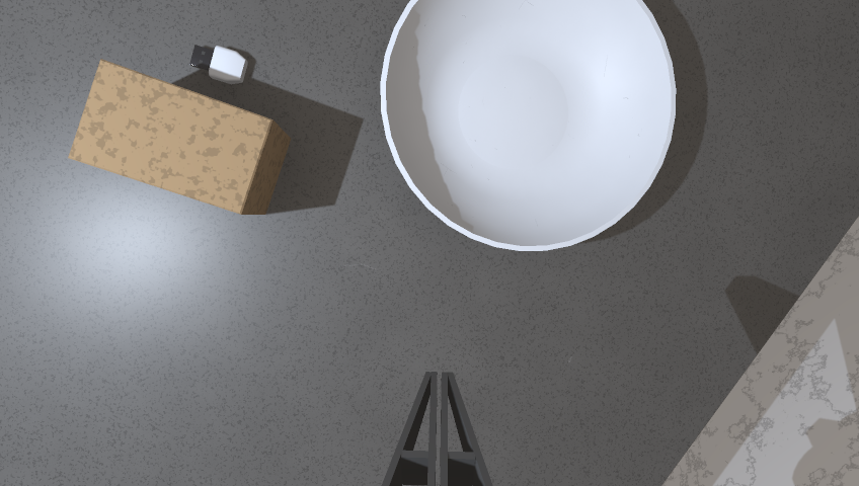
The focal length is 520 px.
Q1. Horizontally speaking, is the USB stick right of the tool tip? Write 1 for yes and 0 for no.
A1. 0

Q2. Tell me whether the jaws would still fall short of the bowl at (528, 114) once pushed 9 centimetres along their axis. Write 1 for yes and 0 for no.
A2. 1

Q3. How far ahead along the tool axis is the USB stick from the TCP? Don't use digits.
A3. Twenty-one centimetres

